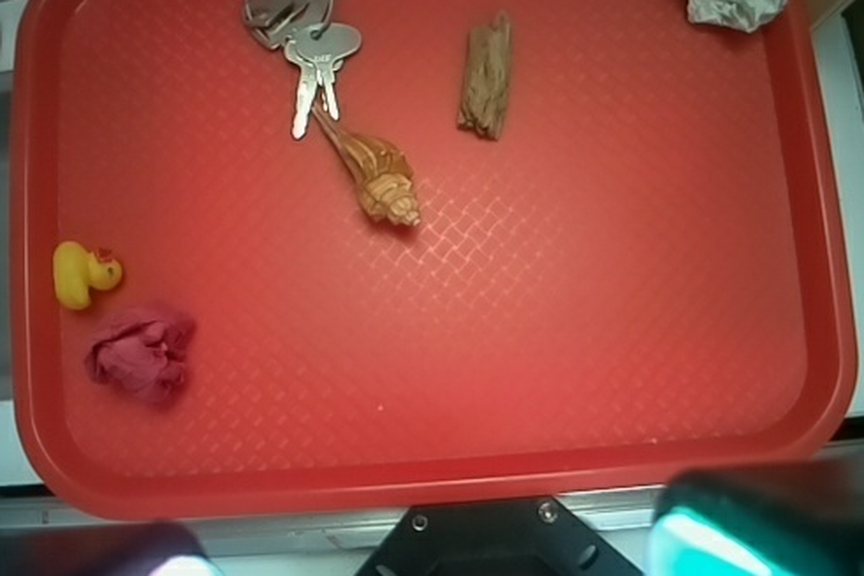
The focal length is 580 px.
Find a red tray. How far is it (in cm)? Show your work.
Position in the image: (615, 361)
Endpoints: (11, 230), (834, 181)
Span in pixels = sqrt((834 - 11)^2 + (230 - 181)^2) = 824 px
True span ≈ 40.0 cm
Distance = focal length * true span / span in pixels = 580 * 40.0 / 824 = 28.2 cm
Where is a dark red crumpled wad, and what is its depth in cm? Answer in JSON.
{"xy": [141, 354], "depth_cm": 27.0}
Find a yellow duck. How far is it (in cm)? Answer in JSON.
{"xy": [83, 273], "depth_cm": 26.8}
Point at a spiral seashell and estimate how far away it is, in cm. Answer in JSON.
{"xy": [380, 178], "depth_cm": 27.0}
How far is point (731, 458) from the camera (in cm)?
26.6
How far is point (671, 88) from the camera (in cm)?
28.8
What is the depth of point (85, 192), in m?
0.284
